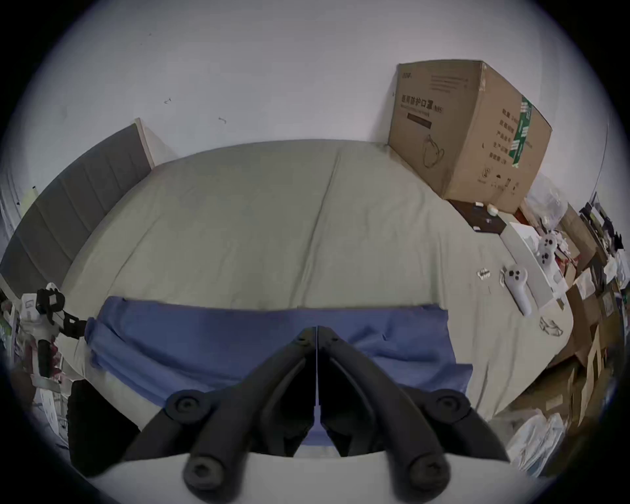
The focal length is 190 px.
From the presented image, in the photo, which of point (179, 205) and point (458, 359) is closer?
point (458, 359)

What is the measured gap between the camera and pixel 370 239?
1.217ft

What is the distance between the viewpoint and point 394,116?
2.525 ft

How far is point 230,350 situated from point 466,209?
744mm

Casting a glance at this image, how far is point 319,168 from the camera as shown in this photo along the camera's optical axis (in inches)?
23.63

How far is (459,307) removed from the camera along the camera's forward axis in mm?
264

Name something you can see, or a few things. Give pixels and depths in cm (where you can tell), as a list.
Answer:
- shirt (211,341): 22.7 cm
- large cardboard box (467,133)

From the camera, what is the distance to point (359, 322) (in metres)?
0.252

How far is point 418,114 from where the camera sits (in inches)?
21.99

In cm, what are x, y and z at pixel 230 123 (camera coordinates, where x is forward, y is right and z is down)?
(79.5, -46.1, -70.4)

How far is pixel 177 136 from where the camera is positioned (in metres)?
0.778

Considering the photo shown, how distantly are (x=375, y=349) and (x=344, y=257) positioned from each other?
17.0cm

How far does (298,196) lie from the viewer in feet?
1.556

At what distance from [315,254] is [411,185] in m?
0.449

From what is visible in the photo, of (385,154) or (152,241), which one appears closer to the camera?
(152,241)

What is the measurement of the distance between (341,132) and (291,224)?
797 millimetres

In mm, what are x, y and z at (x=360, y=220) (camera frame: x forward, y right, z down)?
(410, 103, -71)

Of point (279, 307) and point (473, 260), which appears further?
point (473, 260)
